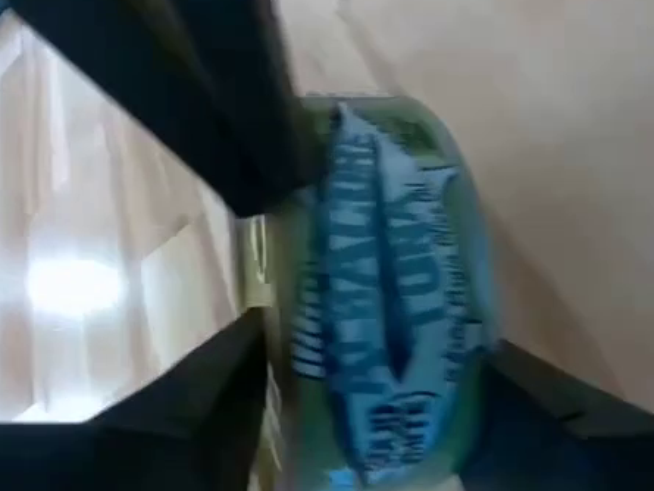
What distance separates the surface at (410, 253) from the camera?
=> 70 mm
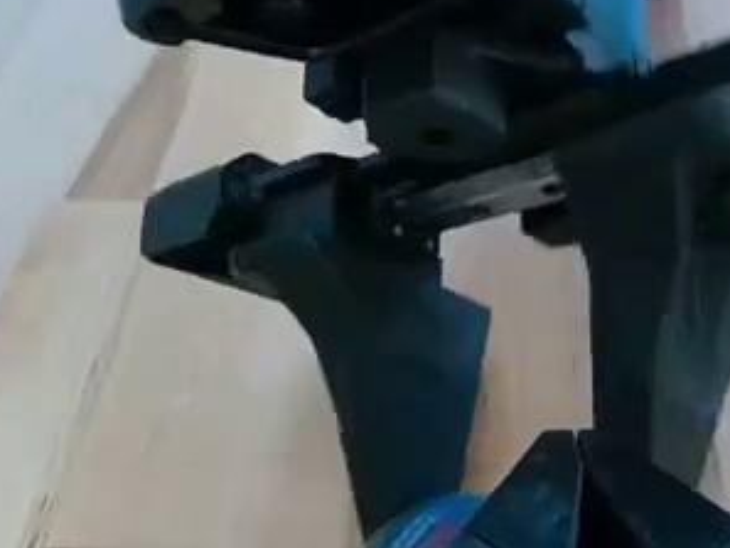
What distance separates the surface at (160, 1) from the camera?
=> 122 mm
